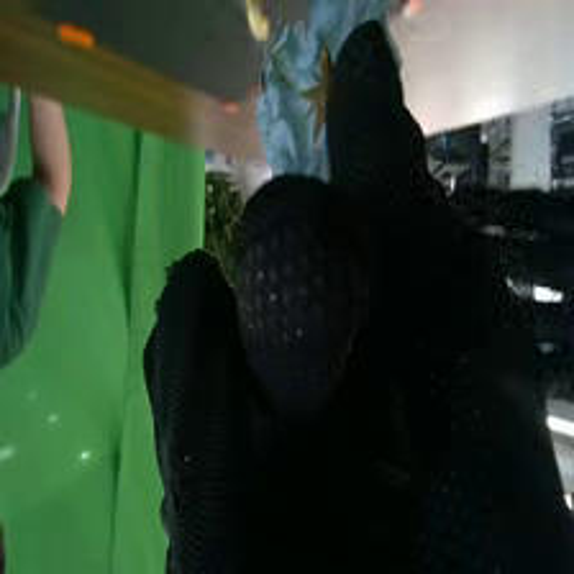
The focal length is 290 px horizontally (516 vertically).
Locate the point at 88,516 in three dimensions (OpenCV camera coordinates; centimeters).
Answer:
(-77.8, 50.3, 110.8)

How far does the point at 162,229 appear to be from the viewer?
1.309 meters

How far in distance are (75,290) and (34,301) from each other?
421 millimetres

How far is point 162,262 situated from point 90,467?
53.4 centimetres

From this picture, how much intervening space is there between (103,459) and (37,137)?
75.4cm

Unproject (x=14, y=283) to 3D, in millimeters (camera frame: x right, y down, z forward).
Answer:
(-617, -2, 643)

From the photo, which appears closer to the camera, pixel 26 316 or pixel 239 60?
pixel 239 60

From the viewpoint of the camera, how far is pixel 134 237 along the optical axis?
3.925 feet

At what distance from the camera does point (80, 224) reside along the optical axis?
1.056 m

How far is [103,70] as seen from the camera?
282 mm

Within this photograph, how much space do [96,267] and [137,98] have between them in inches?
37.40

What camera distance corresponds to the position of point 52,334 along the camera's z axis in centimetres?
101.5

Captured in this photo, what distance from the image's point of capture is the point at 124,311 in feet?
3.851

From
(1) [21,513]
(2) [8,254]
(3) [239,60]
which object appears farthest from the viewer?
(1) [21,513]

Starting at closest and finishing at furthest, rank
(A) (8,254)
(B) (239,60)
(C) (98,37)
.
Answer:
(C) (98,37), (B) (239,60), (A) (8,254)

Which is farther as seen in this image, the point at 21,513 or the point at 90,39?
the point at 21,513

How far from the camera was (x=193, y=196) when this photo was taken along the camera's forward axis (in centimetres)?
146.9

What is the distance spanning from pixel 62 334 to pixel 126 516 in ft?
1.574

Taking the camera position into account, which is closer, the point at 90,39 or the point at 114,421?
the point at 90,39

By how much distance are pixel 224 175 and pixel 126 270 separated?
1.945 m

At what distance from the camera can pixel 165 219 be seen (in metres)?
1.318

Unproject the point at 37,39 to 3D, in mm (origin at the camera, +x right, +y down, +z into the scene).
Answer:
(-205, -112, 234)

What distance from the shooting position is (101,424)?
1131mm
